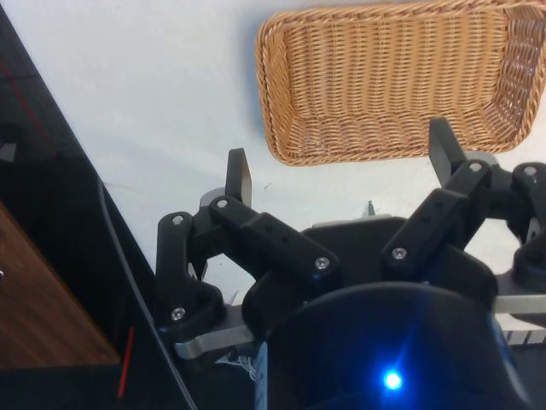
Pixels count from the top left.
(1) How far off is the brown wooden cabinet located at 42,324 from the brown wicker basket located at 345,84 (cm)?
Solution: Around 85.4 centimeters, point to point.
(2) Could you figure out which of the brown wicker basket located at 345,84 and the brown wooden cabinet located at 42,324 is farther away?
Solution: The brown wooden cabinet lies farther out.
